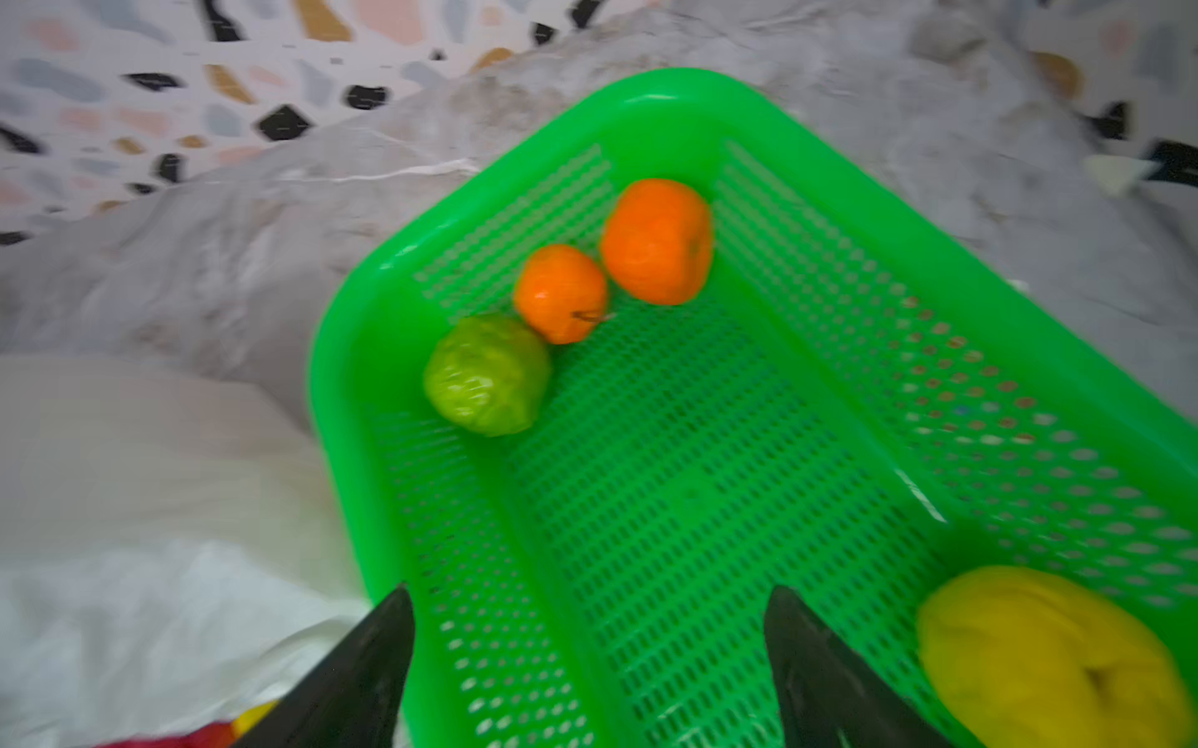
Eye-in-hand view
(1) For a two-finger grasp, how wide is the green round fruit @ (487, 374)? Tell me briefly.
Solution: 6.6 cm, roughly.
(2) If I drew a straight line from the green round fruit @ (487, 374) to the yellow round fruit @ (1044, 653), how long would it be? Tell me briefly.
Solution: Roughly 24.2 cm in a straight line.
(3) depth check: the green tray @ (647, 97) vs the yellow round fruit @ (1044, 653), which is farther
Tell me briefly.
Solution: The farther one is the green tray.
(4) I want to know how far the green round fruit @ (487, 374) is from the camera. Tell me briefly.
Solution: Depth: 22.6 cm.
